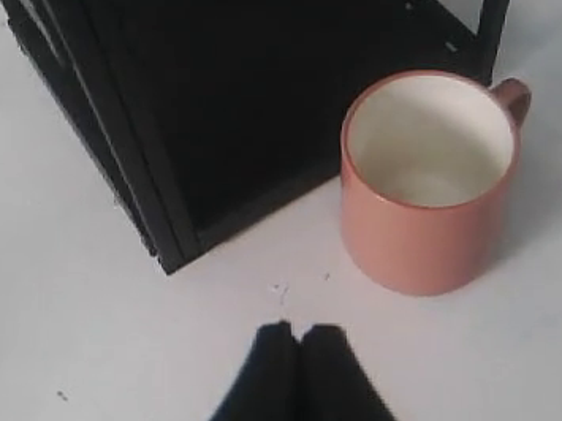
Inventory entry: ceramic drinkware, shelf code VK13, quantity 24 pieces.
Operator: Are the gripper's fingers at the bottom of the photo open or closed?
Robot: Closed, with the tips together
Operator: How far is the pink mug located at (429, 179) from where the picture was taken in cm?
Robot: 44.4 cm
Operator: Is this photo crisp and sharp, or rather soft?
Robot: Rather soft and slightly blurry
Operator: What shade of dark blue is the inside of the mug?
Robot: It isn't blue; it's off-white
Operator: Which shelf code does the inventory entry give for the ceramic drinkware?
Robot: The shelf code given is VK13.
